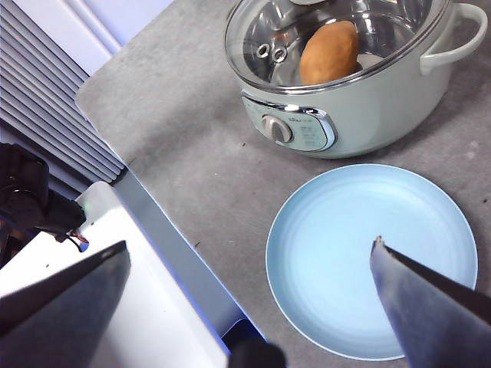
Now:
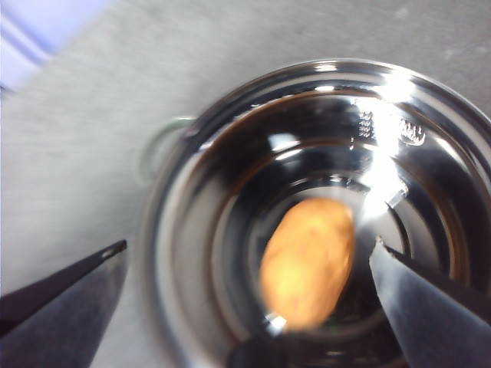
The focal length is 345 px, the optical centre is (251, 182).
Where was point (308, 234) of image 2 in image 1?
[327, 32]
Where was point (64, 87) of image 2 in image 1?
[162, 36]
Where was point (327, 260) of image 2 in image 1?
[338, 41]
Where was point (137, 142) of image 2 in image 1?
[215, 56]
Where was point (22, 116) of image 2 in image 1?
[133, 57]
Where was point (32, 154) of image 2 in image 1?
[141, 76]
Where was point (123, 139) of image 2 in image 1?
[204, 57]
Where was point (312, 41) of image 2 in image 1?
out of view
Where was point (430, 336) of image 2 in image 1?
on the gripper
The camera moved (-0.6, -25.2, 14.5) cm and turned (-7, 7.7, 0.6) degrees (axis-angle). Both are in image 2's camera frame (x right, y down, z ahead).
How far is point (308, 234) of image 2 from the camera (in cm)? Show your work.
Match in image 1: (327, 32)
Lens distortion: small
Corrected for the turn = (327, 32) rotated by (7, -7.7, -0.6) degrees = (281, -18)
Shift in y = -18 - 234 = -252 px
Pixels from centre = -18 - 182 = -200 px
Depth = (focal length · move down - pixels from centre · move ahead) / shift = (345 · (-25.2) - (-200) · 14.5) / (-252) = (-8694 - (-2900)) / (-252) = -5794 / (-252) = 23.0 cm
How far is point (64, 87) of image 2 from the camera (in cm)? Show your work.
Match in image 1: (162, 36)
Lens distortion: small
Corrected for the turn = (162, 36) rotated by (7, -7.7, -0.6) degrees = (101, -24)
Shift in y = -24 - 87 = -111 px
Pixels from centre = -24 - 182 = -206 px
Depth = (focal length · move down - pixels from centre · move ahead) / shift = (345 · (-25.2) - (-206) · 14.5) / (-111) = (-8694 - (-2987)) / (-111) = -5707 / (-111) = 51.4 cm
